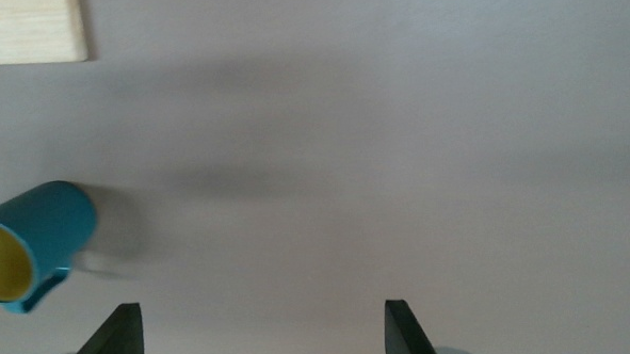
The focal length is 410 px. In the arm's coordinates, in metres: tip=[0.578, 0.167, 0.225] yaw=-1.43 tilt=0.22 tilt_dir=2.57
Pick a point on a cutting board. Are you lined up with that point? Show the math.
Cutting board: at (13, 4)
Where the gripper would land: (312, 156)
Error right in the picture ≈ -0.263 m
Error up in the picture ≈ 0.135 m
Picture right, in the arm's axes = (cos(yaw), sin(yaw)) = (cos(-1.43), sin(-1.43)) = (0.140, -0.990)
Picture up, in the arm's axes = (-sin(yaw), cos(yaw)) = (0.990, 0.140)
Move = error right × picture right + error up × picture up = -0.263 × (0.140, -0.990) + 0.135 × (0.990, 0.140) = (0.097, 0.279) m
New position = tip + move = (0.578, 0.167) + (0.097, 0.279) = (0.675, 0.446) m
Distance to move = √(0.097² + 0.279²) = 0.295 m
Lined up (within 0.02 m)? 0.295 ≥ 0.02, so no
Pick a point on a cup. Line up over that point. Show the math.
Cup: at (13, 252)
Where the gripper would land: (312, 156)
Error right in the picture ≈ -0.281 m
Error up in the picture ≈ -0.088 m
Picture right, in the arm's axes = (cos(yaw), sin(yaw)) = (cos(-1.43), sin(-1.43)) = (0.140, -0.990)
Picture up, in the arm's axes = (-sin(yaw), cos(yaw)) = (0.990, 0.140)
Move = error right × picture right + error up × picture up = -0.281 × (0.140, -0.990) + (-0.088) × (0.990, 0.140) = (-0.126, 0.266) m
New position = tip + move = (0.578, 0.167) + (-0.126, 0.266) = (0.452, 0.433) m
Distance to move = √((-0.126)² + 0.266²) = 0.294 m
Lined up before the move (within 0.02 m)? 0.294 ≥ 0.02, so no
